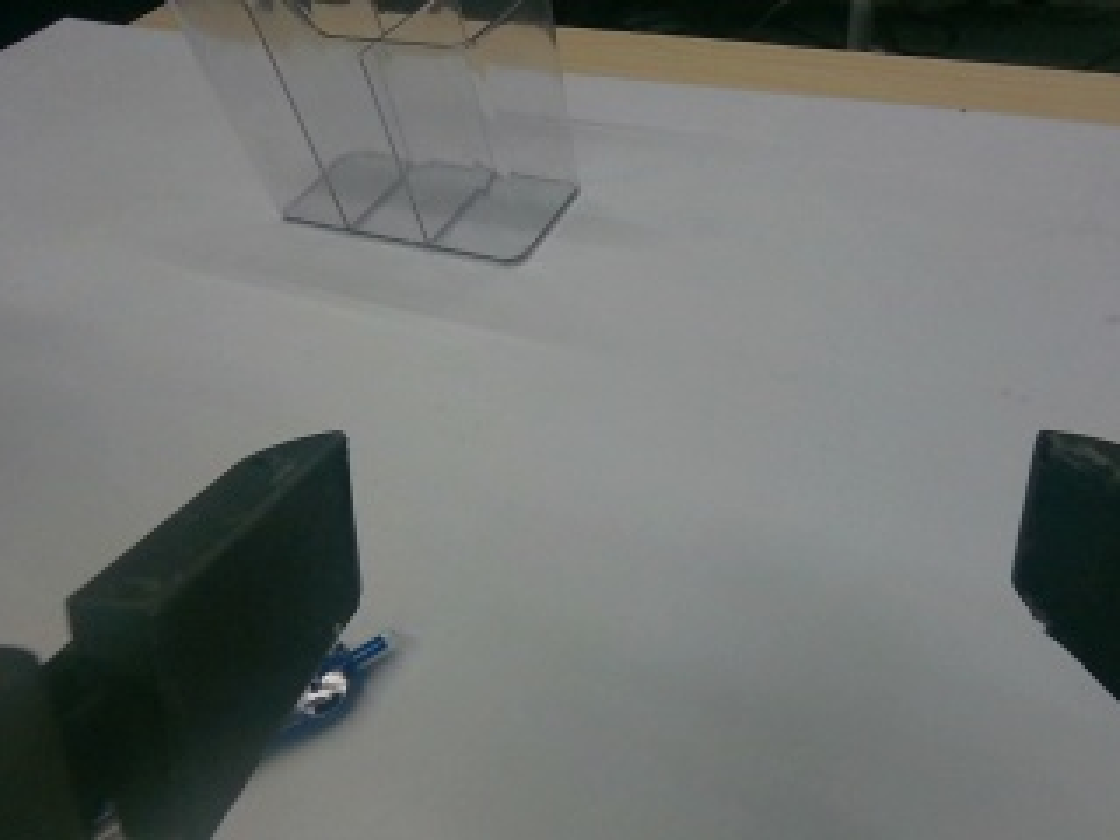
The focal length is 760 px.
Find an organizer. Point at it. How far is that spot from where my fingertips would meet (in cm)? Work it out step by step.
Where the fingertips would meet: pixel (674, 463), depth ≈ 11.2 cm
Organizer: pixel (390, 99), depth ≈ 25.8 cm
Forward = object depth - fingertip depth = 25.8 - 11.2 = 14.6 cm
Right of the fingertips ≈ -8.5 cm
Down from the fingertips ≈ -11.5 cm
Straight-line distance = √(forward² + right² + down²) = √(14.6² + (-8.5)² + (-11.5)²) = 20.4 cm
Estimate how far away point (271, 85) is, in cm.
27.8
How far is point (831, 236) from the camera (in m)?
0.291
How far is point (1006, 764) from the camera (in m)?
0.167
